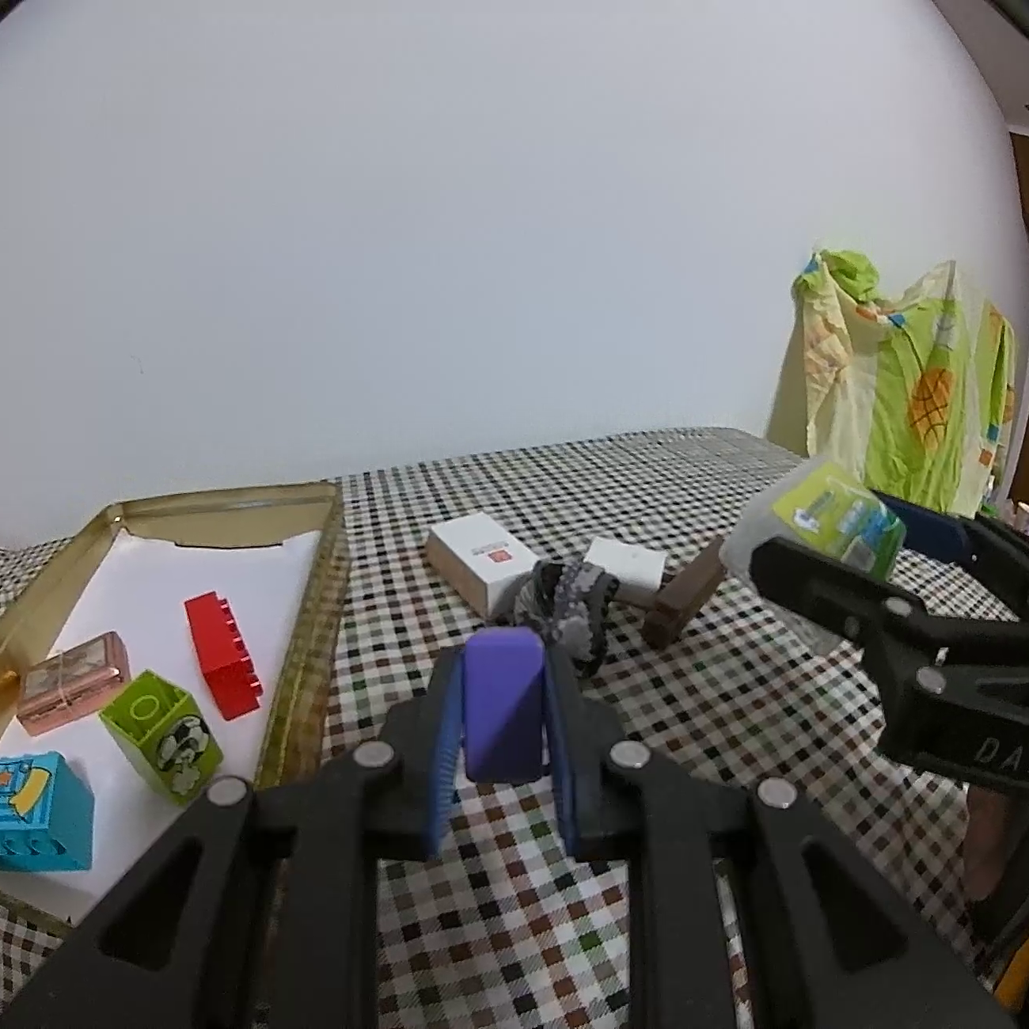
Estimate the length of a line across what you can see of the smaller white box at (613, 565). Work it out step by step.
Actual size ≈ 4.5 cm
Endpoints: (583, 558), (662, 578)
Size in pixels = sqrt((662 - 583)^2 + (578 - 558)^2) = 81 px
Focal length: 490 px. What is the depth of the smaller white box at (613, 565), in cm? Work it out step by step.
Distance = focal length * actual size / size in pixels = 490 * 4.5 / 81 = 27.2 cm
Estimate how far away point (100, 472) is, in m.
0.330
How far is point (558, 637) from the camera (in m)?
0.202
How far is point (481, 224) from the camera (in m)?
0.366
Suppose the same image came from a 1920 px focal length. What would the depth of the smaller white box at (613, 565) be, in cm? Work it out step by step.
Distance = focal length * actual size / size in pixels = 1920 * 4.5 / 81 = 106.7 cm
